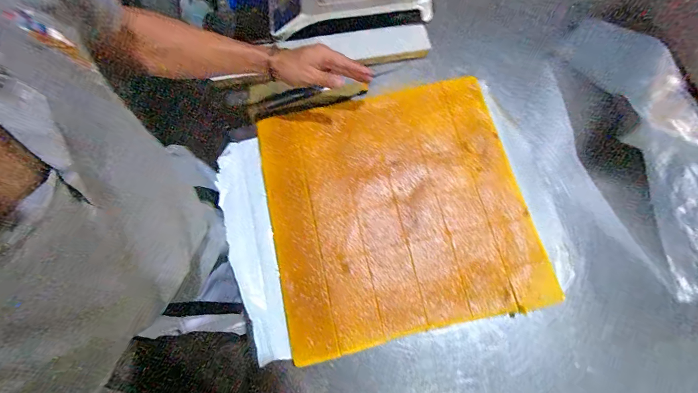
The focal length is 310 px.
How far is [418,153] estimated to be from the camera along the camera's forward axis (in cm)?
56.1

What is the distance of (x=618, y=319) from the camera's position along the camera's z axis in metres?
0.493

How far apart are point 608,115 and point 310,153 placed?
1.697 ft

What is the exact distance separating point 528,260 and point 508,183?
0.135 m

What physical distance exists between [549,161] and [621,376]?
0.361 meters

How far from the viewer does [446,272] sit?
0.502 m

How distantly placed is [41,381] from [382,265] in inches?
15.73

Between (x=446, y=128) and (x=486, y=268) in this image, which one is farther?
(x=446, y=128)

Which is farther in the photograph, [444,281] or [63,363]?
[444,281]

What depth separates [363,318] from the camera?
1.590ft

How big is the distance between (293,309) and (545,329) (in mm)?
407

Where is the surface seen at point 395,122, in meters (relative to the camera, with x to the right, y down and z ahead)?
(0.086, -0.137, 0.575)

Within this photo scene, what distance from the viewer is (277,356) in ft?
1.626

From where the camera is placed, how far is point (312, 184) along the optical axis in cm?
54.6

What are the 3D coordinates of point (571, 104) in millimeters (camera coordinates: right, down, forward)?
(414, -171, 573)

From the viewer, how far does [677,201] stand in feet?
1.546

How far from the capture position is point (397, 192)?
0.539 metres

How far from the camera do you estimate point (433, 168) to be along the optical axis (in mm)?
553

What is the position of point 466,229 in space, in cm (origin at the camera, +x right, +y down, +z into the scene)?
(19.7, 5.5, 51.9)

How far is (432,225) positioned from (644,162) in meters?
0.352

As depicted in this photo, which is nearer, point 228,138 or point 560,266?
point 560,266
